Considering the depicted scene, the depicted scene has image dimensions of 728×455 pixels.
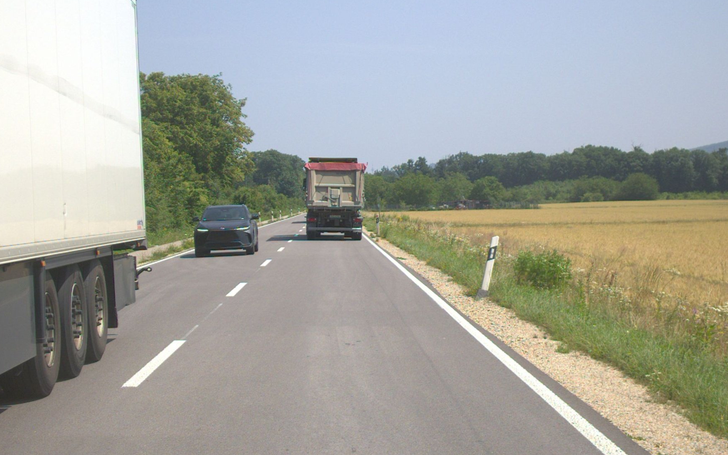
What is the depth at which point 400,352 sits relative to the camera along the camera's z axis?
14.7m

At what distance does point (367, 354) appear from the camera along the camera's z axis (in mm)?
14681

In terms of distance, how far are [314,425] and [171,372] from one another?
3.47 m

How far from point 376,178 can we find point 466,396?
5053cm

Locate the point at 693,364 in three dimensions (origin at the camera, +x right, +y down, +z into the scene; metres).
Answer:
(3.02, 1.25, 13.16)

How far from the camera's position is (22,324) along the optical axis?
9.88 m

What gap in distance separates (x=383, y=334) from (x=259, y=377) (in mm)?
4332

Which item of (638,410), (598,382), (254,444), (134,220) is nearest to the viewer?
(254,444)

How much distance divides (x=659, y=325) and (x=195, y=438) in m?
9.36

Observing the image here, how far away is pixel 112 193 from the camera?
13591 mm

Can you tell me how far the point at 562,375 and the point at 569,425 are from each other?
3.31 m

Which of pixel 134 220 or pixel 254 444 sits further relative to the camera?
pixel 134 220

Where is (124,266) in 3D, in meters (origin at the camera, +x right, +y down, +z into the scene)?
(-2.50, 0.40, 14.91)

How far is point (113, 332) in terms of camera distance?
46.1 feet

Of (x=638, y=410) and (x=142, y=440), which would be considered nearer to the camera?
(x=142, y=440)

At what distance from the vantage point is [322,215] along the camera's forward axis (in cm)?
6175

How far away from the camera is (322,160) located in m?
61.9

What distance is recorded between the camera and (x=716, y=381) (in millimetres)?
11659

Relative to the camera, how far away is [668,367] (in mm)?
12839

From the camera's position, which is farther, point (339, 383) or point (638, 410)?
point (339, 383)

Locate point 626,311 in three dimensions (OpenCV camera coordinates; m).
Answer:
(3.60, 1.14, 19.65)

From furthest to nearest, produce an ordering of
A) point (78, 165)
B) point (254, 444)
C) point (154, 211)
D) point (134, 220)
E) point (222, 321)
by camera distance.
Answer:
point (222, 321) > point (154, 211) > point (134, 220) > point (78, 165) > point (254, 444)

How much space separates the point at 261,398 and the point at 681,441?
11.0 feet
